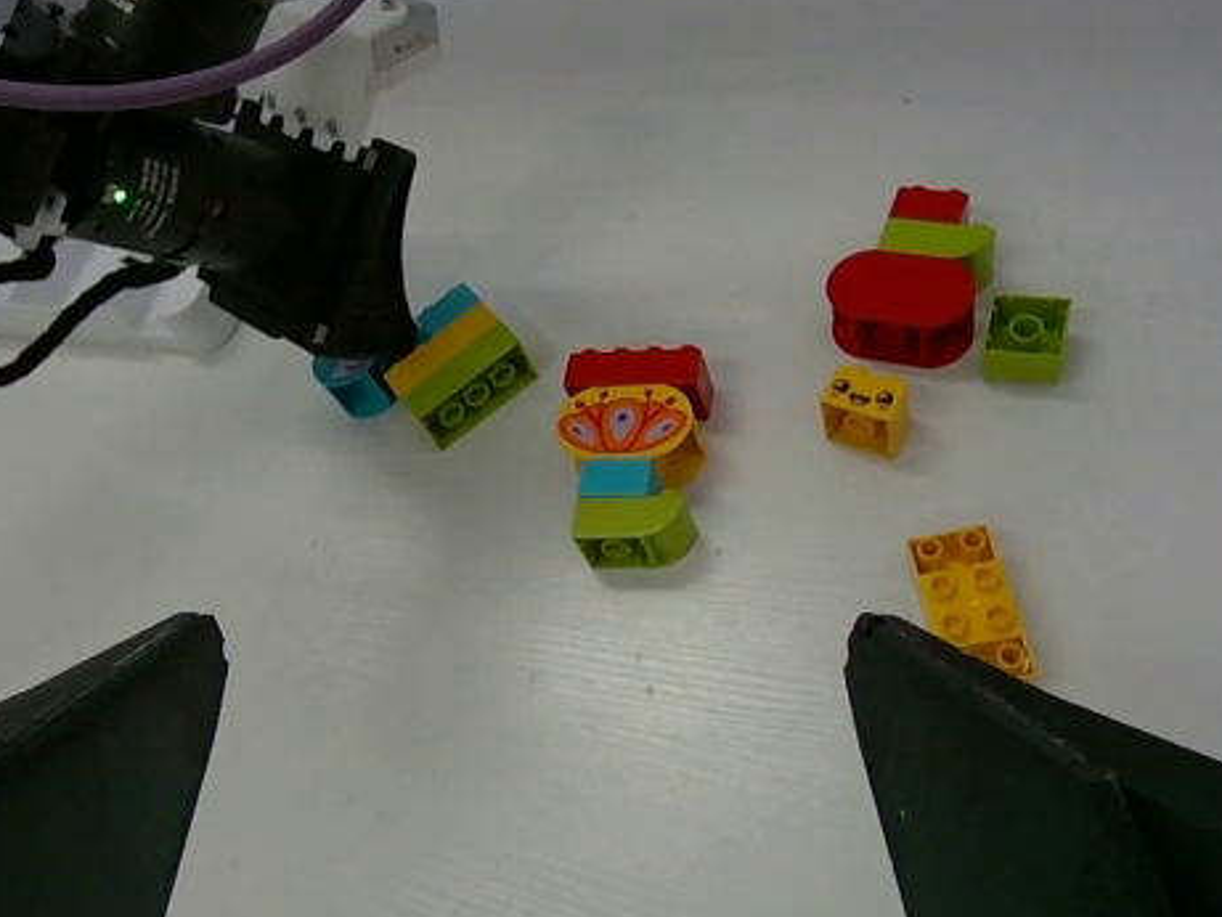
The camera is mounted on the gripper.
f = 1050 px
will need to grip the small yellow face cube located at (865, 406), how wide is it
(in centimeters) 3.7 centimeters
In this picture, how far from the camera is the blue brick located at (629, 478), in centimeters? 44.6 centimeters
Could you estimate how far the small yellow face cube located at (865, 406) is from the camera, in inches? 16.9 inches
